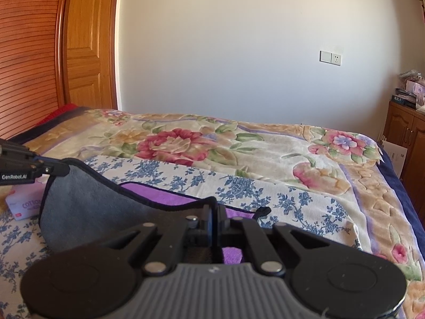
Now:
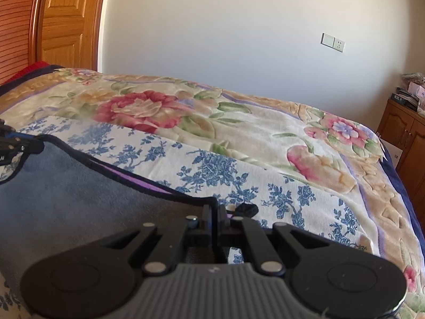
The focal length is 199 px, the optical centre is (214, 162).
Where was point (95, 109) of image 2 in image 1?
[136, 148]
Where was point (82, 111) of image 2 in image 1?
[124, 149]
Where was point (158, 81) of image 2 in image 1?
[182, 119]
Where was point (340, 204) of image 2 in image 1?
[332, 202]
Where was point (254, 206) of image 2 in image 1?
[268, 208]
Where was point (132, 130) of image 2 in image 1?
[176, 165]
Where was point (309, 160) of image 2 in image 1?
[310, 173]
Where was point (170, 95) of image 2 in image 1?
[195, 131]
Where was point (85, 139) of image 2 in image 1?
[140, 174]
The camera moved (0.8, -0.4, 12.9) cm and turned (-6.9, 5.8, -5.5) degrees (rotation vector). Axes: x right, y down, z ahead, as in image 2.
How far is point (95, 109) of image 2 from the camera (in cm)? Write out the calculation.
Same point in image 1: (136, 148)
Lens distortion: too large to triangulate
Depth by eye ≈ 44.8 cm
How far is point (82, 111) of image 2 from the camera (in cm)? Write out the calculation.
Same point in image 1: (124, 149)
Lens distortion: too large to triangulate
Depth by eye ≈ 42.7 cm
